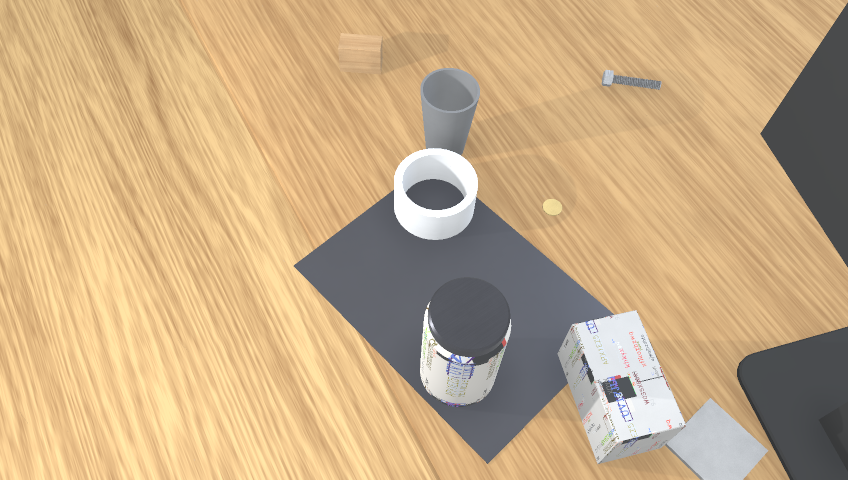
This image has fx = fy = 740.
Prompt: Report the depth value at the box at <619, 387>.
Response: I'd estimate 0.684m.

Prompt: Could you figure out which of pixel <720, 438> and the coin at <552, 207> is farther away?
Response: My answer is the coin at <552, 207>.

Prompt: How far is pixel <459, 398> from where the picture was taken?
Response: Pixel <459, 398> sits about 0.719m away.

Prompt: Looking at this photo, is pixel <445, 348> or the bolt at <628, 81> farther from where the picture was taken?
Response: The bolt at <628, 81> is further away.

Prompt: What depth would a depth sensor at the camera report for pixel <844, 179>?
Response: About 0.673m from the camera.

